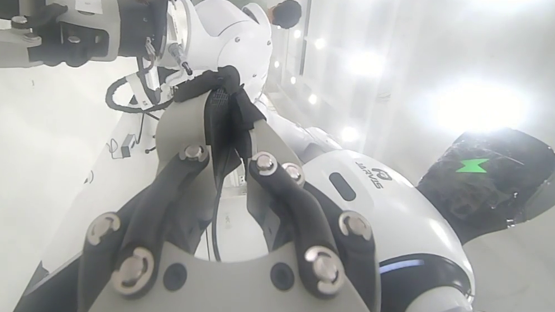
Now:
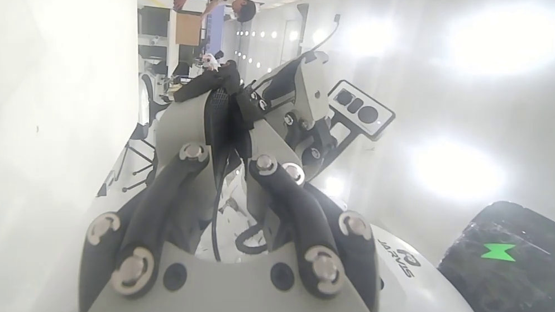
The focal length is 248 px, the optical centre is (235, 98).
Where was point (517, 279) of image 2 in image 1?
[486, 187]
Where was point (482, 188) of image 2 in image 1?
[500, 125]
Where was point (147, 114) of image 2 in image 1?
[158, 79]
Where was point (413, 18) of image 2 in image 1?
out of view
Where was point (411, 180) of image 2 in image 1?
[427, 122]
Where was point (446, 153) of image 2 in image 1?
[465, 93]
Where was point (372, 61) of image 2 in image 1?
[387, 3]
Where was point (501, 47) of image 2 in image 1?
out of view
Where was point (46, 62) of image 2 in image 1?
hidden
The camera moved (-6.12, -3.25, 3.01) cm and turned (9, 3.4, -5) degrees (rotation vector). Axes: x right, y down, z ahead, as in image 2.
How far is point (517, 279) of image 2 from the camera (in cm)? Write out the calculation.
Same point in image 1: (486, 187)
Lens distortion: small
With the camera's turn undone = (486, 187) rotated by (-9, -3.4, 5) degrees = (465, 249)
Shift in x = 465 - 517 = -52 px
Pixels from centre = 465 - 235 = 230 px
Depth = (focal length * move right - pixels from centre * move ahead) / shift = (248 * (-6.12) - 230 * 3.01) / (-52) = (-1517.76 - 692.3) / (-52) = -2210.06 / (-52) = 42.5 cm
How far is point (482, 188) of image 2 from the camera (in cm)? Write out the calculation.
Same point in image 1: (500, 125)
Lens distortion: small
With the camera's turn undone = (500, 125) rotated by (-9, -3.4, 5) degrees = (474, 185)
Shift in x = 474 - 482 = -8 px, too small to triangulate
Depth ≈ 312.3 cm
